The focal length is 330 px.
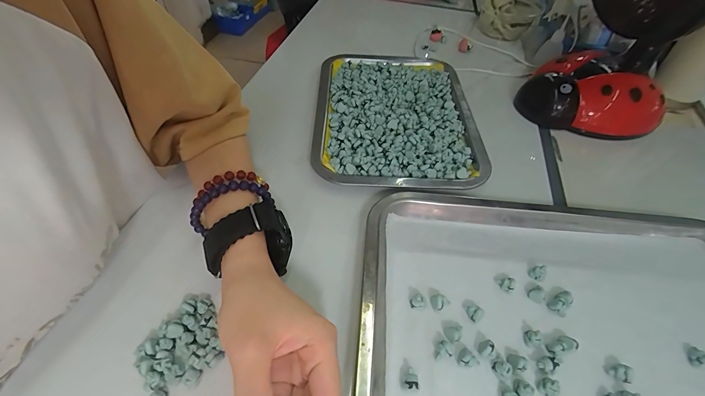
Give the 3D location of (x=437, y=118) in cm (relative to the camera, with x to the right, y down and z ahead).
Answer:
(10.2, -9.5, 39.0)

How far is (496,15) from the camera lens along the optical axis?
598 mm

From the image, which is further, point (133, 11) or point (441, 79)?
point (441, 79)

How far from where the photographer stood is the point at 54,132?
0.185 m

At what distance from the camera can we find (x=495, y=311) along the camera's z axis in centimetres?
26.3

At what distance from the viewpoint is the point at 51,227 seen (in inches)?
7.24

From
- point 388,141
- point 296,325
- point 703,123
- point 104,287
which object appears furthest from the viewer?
point 703,123

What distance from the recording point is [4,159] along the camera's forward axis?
0.530 ft

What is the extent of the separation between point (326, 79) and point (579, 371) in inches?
16.41

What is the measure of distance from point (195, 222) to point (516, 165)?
65.4cm

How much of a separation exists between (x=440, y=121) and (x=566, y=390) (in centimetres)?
28.1

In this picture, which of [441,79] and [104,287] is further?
[441,79]

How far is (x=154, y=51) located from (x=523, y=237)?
0.346 metres

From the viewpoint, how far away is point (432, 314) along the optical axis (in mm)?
259

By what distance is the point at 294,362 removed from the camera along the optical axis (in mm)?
208

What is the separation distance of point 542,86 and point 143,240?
52.0 cm

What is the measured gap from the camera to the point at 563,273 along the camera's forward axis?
290 millimetres

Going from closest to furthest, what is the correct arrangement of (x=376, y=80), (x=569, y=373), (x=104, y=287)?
(x=569, y=373) < (x=104, y=287) < (x=376, y=80)

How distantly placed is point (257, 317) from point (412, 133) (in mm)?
258

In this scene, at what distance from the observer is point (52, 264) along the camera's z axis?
18.5 cm

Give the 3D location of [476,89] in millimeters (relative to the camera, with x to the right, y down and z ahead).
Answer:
(213, -188, 560)

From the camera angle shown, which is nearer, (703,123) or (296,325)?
(296,325)

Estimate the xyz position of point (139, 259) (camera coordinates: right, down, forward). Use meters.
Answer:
(-0.196, 0.056, 0.299)
